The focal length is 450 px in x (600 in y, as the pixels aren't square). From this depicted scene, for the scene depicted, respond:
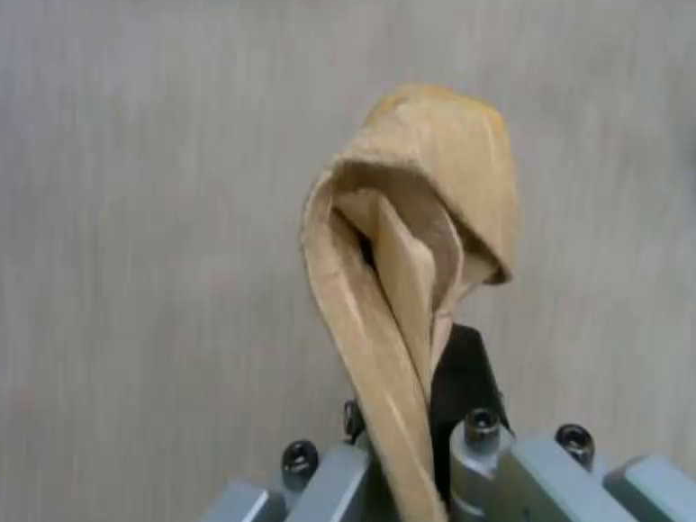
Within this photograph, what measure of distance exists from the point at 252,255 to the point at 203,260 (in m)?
0.026

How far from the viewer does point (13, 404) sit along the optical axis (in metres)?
0.202

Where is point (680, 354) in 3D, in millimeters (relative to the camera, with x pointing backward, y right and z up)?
(-322, 257, -54)

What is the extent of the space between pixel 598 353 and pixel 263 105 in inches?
10.50

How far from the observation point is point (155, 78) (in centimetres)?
29.1

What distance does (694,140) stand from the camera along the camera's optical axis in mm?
450

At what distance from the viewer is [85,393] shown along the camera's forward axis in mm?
210

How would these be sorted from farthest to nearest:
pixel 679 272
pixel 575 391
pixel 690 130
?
pixel 690 130 → pixel 679 272 → pixel 575 391

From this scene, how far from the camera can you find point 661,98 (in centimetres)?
46.6

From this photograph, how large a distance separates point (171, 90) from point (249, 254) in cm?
10.1

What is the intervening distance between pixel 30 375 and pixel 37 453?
0.027 m

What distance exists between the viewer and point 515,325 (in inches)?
11.45

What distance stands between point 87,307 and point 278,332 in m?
0.093

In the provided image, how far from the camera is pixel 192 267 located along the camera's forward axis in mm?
248

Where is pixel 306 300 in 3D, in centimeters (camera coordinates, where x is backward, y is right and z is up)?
(-25.7, -2.3, -1.7)

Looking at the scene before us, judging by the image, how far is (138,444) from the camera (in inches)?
8.15

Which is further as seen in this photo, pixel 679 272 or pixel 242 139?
pixel 679 272

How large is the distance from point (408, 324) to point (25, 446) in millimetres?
185

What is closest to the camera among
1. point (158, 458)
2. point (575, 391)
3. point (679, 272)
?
point (158, 458)

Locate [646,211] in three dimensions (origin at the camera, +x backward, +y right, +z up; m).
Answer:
(-0.379, 0.269, 0.033)

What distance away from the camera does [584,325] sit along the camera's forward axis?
307mm

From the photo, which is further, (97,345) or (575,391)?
(575,391)

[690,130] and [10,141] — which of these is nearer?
[10,141]
